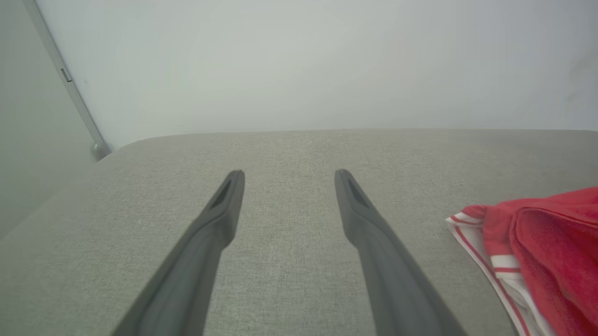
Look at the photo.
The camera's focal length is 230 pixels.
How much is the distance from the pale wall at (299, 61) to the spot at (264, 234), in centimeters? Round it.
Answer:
48
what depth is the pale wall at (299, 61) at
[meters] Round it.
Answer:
0.58
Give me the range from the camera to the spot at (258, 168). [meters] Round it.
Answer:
0.34
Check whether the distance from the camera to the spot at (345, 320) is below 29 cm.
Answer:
Yes
